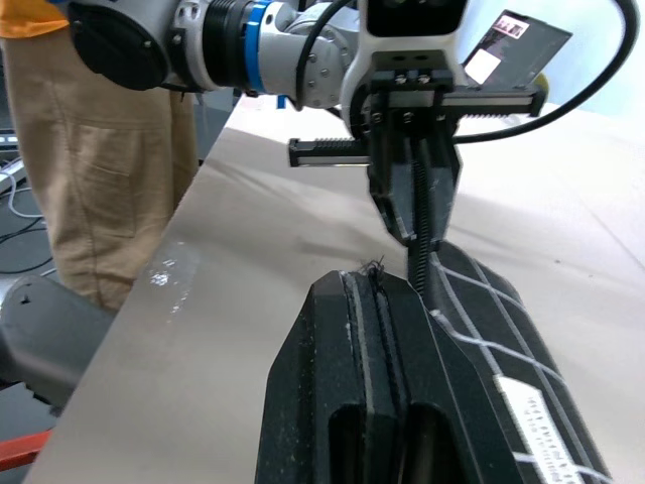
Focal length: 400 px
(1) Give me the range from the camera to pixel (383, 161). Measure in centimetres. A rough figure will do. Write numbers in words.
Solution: seventeen centimetres
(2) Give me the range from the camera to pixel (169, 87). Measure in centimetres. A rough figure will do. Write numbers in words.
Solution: thirty centimetres
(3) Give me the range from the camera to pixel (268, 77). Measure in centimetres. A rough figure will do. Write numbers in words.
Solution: twenty-six centimetres
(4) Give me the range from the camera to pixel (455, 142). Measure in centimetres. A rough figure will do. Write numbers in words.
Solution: eighteen centimetres
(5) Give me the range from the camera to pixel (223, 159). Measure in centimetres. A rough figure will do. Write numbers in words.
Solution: thirty-five centimetres
